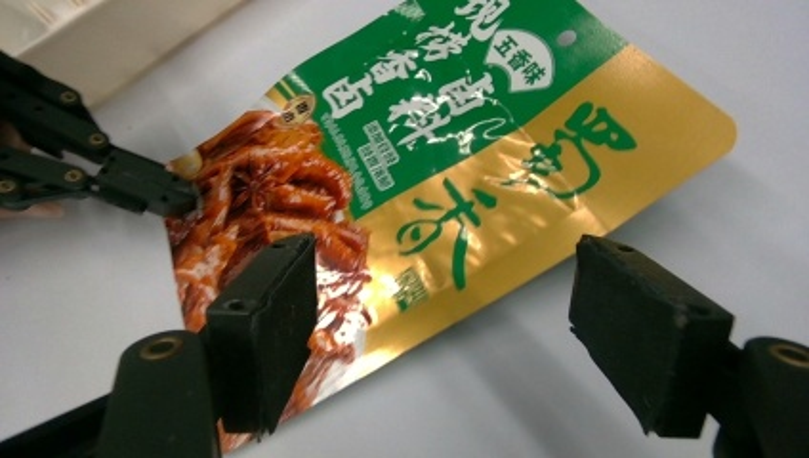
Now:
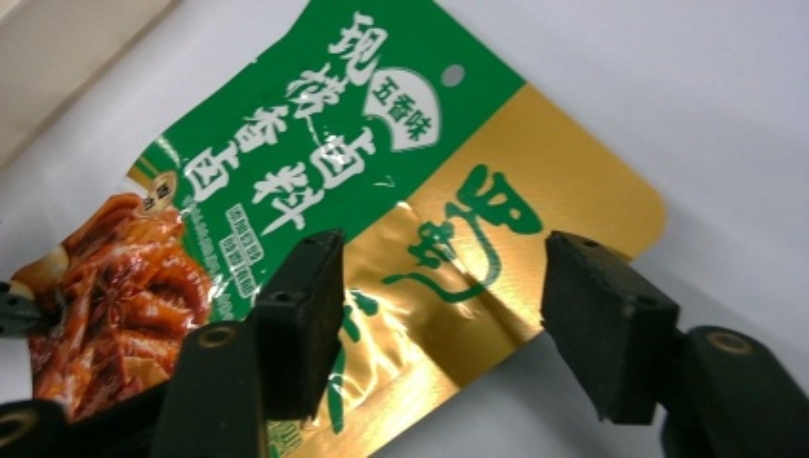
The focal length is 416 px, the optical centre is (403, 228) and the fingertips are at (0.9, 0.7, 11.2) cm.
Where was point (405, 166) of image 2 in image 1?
[520, 103]
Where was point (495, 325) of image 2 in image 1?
[592, 216]
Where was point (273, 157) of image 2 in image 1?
[404, 88]
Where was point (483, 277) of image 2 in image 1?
[584, 183]
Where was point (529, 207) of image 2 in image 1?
[626, 131]
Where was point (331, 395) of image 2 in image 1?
[456, 261]
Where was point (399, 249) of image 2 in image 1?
[515, 161]
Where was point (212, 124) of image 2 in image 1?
[346, 60]
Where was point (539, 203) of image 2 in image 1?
[634, 128]
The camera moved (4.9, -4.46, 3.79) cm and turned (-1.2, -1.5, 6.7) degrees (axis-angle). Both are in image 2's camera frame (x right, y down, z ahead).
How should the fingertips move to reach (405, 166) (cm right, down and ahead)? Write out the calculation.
Same point in image 1: (520, 103)
Lens distortion: small
With the camera's turn undone = (520, 103) rotated by (1.2, 1.5, -6.7) degrees = (516, 79)
Parallax in x = 516 - 405 = 111 px
Pixels from centre = 516 - 403 = 113 px
Depth = (focal length * move right - pixels from centre * move ahead) / parallax = (416 * 4.9 - 113 * 3.79) / 111 = (2038.4 - 428.27) / 111 = 1610.13 / 111 = 14.5 cm
Right of the camera = (x - centre x) * depth / focal length = (405 - 403) * 14.5 / 416 = 0.1 cm
Down from the camera = (y - centre y) * depth / focal length = (166 - 228) * 14.5 / 416 = -2.2 cm
From the fingertips = (right, down, depth) - fingertips = (0.1, -2.2, 14.5) - (0.9, 0.7, 11.2) = (-0.8, -2.9, 3.3) cm
Is that point where the fingertips would close? no
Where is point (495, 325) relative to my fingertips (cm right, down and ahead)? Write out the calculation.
Same point in image 1: (592, 216)
Lens distortion: small
With the camera's turn undone = (592, 216) rotated by (1.2, 1.5, -6.7) degrees = (602, 184)
Parallax in y = 184 - 325 = -141 px
Pixels from centre = 184 - 228 = -44 px
Depth = (focal length * move down - pixels from centre * move ahead) / parallax = (416 * (-4.46) - (-44) * 3.79) / (-141) = (-1855.36 - (-166.76)) / (-141) = -1688.6 / (-141) = 12.0 cm
Right of the camera = (x - centre x) * depth / focal length = (495 - 403) * 12.0 / 416 = 2.7 cm
Down from the camera = (y - centre y) * depth / focal length = (325 - 228) * 12.0 / 416 = 2.8 cm
From the fingertips = (right, down, depth) - fingertips = (2.7, 2.8, 12.0) - (0.9, 0.7, 11.2) = (1.8, 2.1, 0.8) cm
Is that point where the fingertips would close? no
